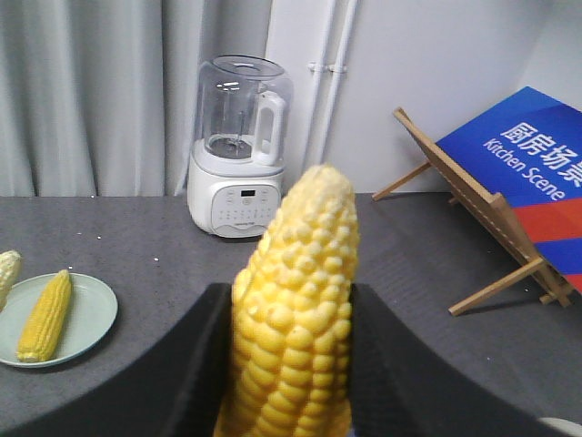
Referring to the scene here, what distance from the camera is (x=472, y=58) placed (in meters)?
1.07

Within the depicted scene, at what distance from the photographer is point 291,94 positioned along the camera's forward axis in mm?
876

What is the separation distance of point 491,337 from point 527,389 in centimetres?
10.9

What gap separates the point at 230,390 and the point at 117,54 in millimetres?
951

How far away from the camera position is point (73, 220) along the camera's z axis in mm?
980

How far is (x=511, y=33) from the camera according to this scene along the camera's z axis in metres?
1.05

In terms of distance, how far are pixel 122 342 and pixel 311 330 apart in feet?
2.24

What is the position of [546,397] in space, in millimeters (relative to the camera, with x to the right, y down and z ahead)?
(421, 313, 738)

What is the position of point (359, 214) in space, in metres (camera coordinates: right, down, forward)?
(0.181, 0.024, 1.125)

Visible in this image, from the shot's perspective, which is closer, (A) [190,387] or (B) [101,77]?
(A) [190,387]

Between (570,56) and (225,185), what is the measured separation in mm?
818

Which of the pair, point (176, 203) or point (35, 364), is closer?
point (35, 364)

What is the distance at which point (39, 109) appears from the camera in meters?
0.96

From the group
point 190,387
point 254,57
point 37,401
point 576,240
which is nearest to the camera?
point 190,387

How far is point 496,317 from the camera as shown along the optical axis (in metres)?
0.89

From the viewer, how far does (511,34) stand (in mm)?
1056

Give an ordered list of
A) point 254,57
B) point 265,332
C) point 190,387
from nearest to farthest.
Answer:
point 190,387 → point 265,332 → point 254,57

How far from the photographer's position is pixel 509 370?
2.548 feet

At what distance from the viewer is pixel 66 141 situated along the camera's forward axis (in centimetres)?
100.5

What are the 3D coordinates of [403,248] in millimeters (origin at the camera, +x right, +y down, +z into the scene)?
(264, 100, 1029)

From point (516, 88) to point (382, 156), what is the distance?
1.208 feet

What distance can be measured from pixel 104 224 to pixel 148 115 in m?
0.26

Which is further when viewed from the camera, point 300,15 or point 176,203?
point 176,203
